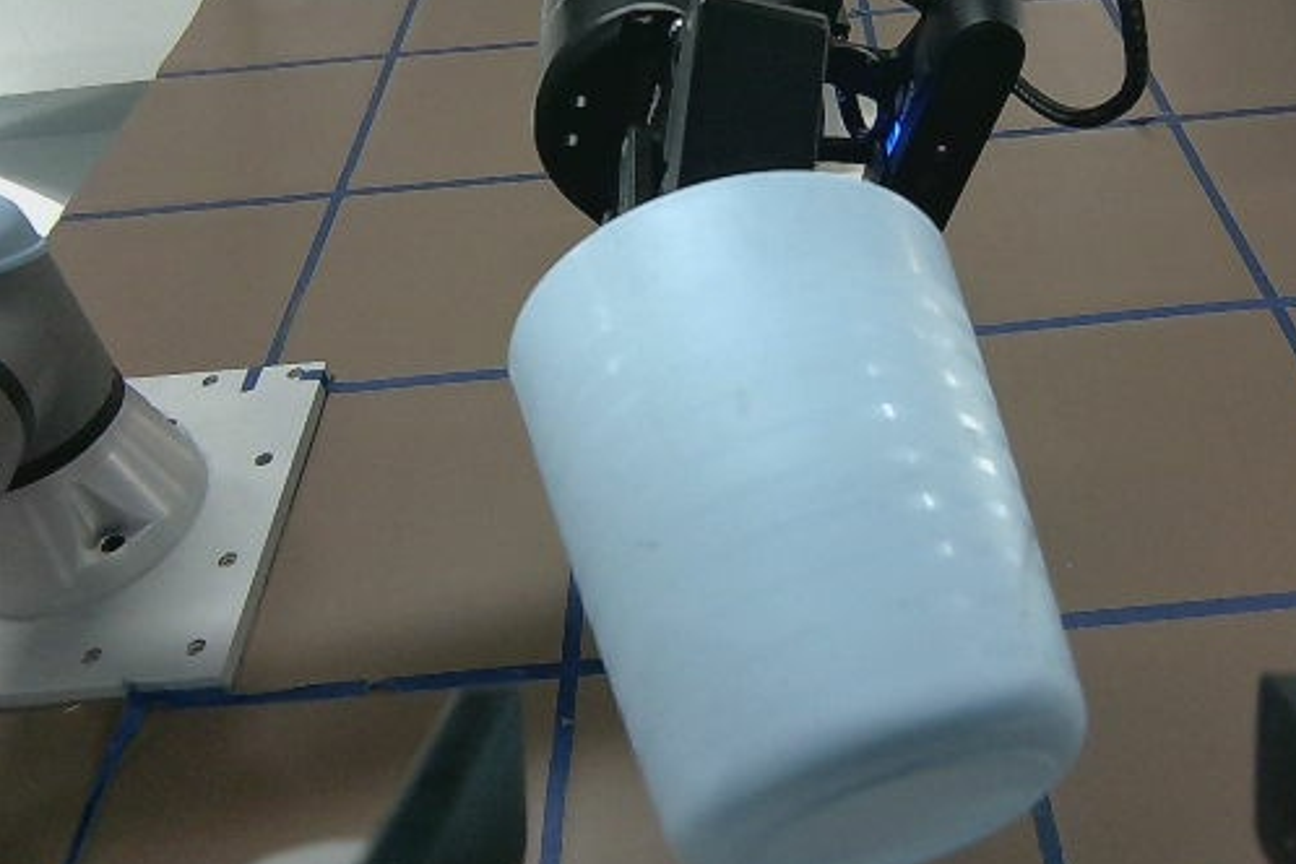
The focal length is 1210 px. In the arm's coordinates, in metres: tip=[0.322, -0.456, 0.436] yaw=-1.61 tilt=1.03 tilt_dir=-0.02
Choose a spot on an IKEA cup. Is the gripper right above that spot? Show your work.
IKEA cup: at (792, 534)
Where the gripper would land: (882, 711)
Gap right in the picture ≈ -0.011 m
Gap up in the picture ≈ 0.023 m
Picture right, in the arm's axes = (cos(yaw), sin(yaw)) = (cos(-1.61), sin(-1.61)) = (-0.039, -0.999)
Picture up, in the arm's axes = (-sin(yaw), cos(yaw)) = (0.999, -0.039)
Move = gap right × picture right + gap up × picture up = -0.011 × (-0.039, -0.999) + 0.023 × (0.999, -0.039) = (0.023, 0.010) m
New position = tip + move = (0.322, -0.456) + (0.023, 0.010) = (0.345, -0.446) m
Length of the move = √(0.023² + 0.010²) = 0.025 m
Lined up (within 0.02 m)? 0.025 ≥ 0.02, so no
